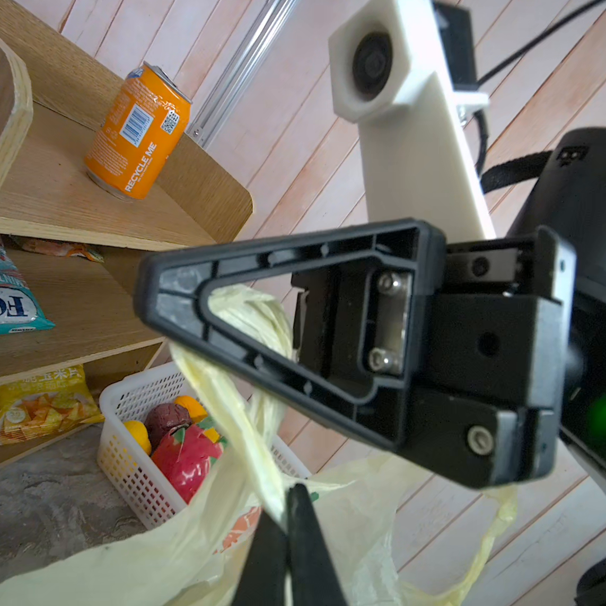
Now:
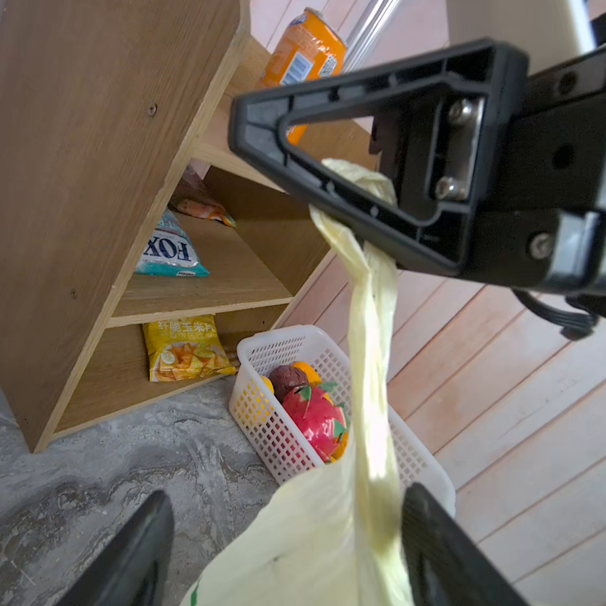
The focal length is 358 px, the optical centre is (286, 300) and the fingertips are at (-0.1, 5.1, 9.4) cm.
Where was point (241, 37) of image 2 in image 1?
[21, 118]
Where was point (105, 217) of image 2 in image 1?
out of view
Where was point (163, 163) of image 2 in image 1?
out of view
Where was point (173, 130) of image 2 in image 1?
out of view
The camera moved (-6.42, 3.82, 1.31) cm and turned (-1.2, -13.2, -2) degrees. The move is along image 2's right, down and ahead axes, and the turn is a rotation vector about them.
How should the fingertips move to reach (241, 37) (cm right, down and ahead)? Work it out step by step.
Same point in image 1: (21, 118)
Lens distortion: small
With the camera's turn undone = (21, 118) rotated by (1.2, 13.2, 2) degrees = (135, 125)
Disparity in x = 135 - 241 = -106 px
Pixels from centre = 135 - 286 = -151 px
Depth = (focal length * move right - pixels from centre * move ahead) / disparity = (358 * (-6.42) - (-151) * 1.31) / (-106) = (-2298.36 - (-197.81)) / (-106) = -2100.55 / (-106) = 19.8 cm
Right of the camera ≈ -2.5 cm
Down from the camera ≈ -13.6 cm
From the fingertips = (right, down, depth) - fingertips = (-2.5, -13.6, 19.8) - (-0.1, 5.1, 9.4) = (-2.4, -18.7, 10.4) cm
Is that point where the fingertips would close? no
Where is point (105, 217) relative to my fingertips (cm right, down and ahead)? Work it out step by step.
Same point in image 1: out of view, so can't triangulate
Depth ≈ 26.4 cm
Right of the camera ≈ -13.4 cm
Down from the camera ≈ -5.7 cm
From the fingertips = (right, down, depth) - fingertips = (-13.4, -5.7, 26.4) - (-0.1, 5.1, 9.4) = (-13.3, -10.8, 17.0) cm
Is that point where the fingertips would close? no
